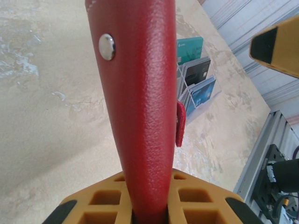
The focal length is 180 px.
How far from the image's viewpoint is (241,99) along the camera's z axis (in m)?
0.483

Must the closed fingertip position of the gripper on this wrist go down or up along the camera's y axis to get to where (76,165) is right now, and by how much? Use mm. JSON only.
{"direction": "down", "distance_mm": 23}

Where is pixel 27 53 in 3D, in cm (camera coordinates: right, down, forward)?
(-13.6, -6.5, 20.5)

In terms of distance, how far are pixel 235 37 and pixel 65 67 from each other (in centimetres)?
60.1

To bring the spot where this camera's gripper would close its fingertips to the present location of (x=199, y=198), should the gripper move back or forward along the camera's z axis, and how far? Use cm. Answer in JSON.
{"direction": "back", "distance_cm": 2.9}

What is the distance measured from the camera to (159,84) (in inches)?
1.81

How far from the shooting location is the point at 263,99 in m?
0.575

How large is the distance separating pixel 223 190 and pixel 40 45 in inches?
9.56

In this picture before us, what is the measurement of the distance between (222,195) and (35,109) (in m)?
0.191

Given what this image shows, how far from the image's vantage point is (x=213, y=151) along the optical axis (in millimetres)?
325

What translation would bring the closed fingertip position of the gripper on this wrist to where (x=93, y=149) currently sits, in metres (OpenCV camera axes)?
(-0.061, 0.010, 0.111)

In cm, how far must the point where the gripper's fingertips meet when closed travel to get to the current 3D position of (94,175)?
12.0

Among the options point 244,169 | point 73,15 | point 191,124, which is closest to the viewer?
point 73,15

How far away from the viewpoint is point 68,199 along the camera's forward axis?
0.065m

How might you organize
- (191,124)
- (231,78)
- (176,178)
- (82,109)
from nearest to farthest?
(176,178)
(82,109)
(191,124)
(231,78)

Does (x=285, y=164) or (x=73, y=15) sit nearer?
(x=73, y=15)

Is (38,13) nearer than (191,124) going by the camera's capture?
Yes

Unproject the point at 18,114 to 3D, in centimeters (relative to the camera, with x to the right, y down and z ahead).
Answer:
(-12.6, 0.4, 17.6)

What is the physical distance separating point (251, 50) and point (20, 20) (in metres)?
0.253

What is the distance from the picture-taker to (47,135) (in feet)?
0.603

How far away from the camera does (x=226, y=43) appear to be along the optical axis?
25.40 inches

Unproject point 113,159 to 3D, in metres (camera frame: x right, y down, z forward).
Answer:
(-0.040, 0.057, 0.213)

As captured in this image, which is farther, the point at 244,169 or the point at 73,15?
the point at 244,169

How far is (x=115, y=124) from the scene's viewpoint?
5.1 cm

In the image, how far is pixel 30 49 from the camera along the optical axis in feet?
0.684

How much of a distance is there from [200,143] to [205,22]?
0.414m

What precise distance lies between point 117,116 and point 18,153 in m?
0.162
